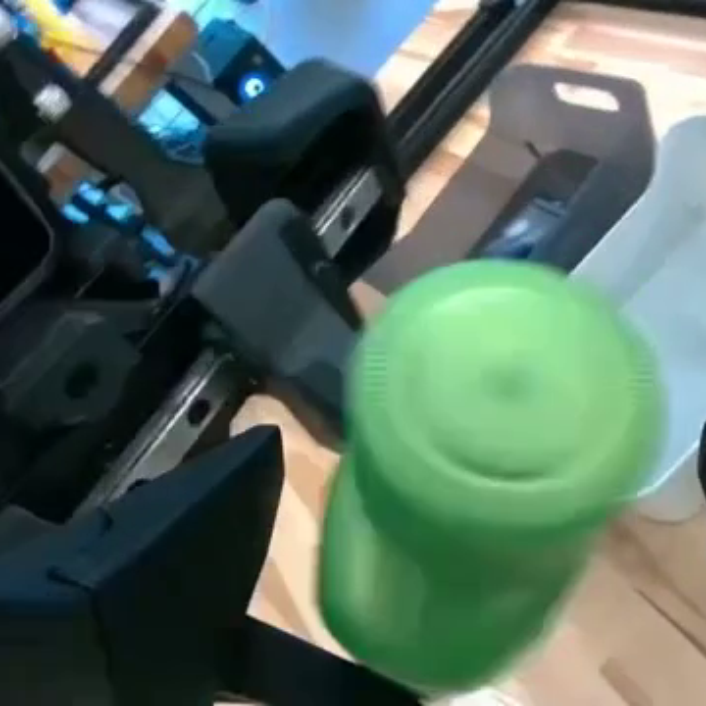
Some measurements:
Straight-line range from the fingertips to the small green bottle at [503, 422]: 6.4 cm.
